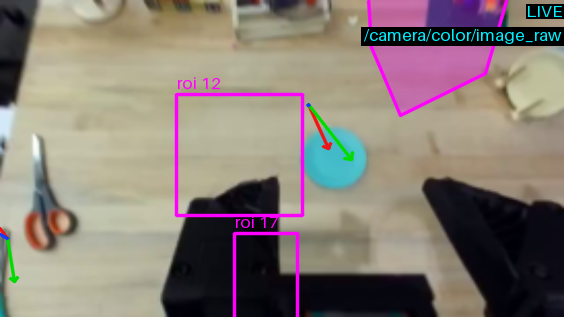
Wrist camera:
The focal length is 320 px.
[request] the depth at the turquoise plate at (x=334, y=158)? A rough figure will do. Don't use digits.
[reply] Five hundred seventy-seven millimetres
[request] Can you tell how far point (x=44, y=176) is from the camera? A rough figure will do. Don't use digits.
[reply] Five hundred sixty-eight millimetres
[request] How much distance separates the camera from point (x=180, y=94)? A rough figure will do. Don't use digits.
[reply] Six hundred twelve millimetres
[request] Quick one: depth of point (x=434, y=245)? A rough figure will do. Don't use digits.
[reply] Five hundred forty-four millimetres
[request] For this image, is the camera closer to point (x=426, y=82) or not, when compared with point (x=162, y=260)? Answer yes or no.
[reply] No
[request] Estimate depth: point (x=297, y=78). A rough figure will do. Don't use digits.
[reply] Six hundred twenty-one millimetres
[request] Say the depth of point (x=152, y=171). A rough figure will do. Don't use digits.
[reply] Five hundred seventy-five millimetres
